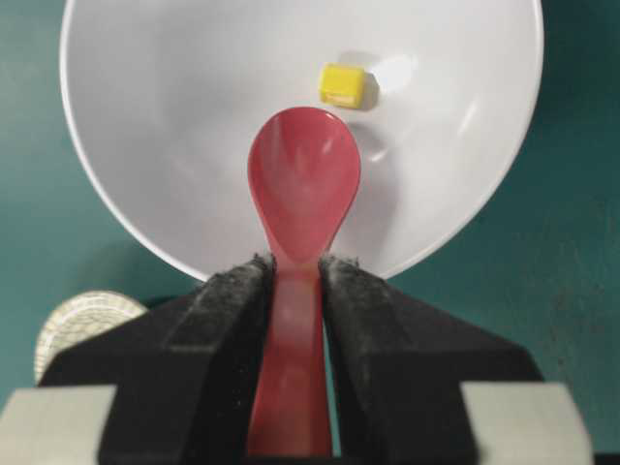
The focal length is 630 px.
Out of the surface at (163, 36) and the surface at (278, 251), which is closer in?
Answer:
Pretty sure it's the surface at (278, 251).
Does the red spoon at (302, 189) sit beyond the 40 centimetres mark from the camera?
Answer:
No
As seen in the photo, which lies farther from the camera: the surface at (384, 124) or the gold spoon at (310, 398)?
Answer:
The camera can't see the gold spoon from here.
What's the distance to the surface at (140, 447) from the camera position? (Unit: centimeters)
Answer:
About 7.6 centimetres.
